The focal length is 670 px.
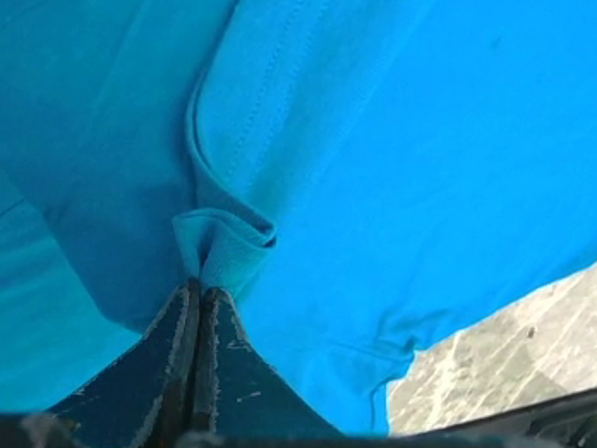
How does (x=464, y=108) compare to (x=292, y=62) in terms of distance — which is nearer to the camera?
(x=292, y=62)

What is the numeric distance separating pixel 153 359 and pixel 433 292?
11.52 inches

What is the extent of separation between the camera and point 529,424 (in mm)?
555

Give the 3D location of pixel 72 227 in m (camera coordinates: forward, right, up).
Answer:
(0.207, -0.072, -0.001)

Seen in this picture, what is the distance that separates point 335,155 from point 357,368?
13.2cm

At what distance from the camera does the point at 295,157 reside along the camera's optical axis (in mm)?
248

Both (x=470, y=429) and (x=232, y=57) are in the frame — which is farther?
(x=470, y=429)

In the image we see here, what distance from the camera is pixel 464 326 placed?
1.328 ft

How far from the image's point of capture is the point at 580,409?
60.1cm

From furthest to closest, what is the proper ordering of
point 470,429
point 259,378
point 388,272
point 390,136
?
point 470,429 > point 388,272 > point 390,136 > point 259,378

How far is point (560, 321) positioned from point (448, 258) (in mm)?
181

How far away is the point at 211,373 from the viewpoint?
9.4cm

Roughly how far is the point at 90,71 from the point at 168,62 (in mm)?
26

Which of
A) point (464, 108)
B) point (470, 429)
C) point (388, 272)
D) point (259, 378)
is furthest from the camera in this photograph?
point (470, 429)

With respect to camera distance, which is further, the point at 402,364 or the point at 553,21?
the point at 402,364

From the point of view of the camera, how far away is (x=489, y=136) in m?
0.340

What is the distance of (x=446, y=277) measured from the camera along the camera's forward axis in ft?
1.232

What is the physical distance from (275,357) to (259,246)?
5.75 inches

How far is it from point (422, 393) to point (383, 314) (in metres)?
0.099

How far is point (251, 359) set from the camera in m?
0.101

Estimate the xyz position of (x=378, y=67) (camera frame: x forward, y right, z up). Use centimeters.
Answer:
(25.4, 2.9, 5.8)

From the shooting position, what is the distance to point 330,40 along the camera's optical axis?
0.776 feet

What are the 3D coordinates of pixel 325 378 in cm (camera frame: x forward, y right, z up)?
(34.6, 1.3, -7.9)
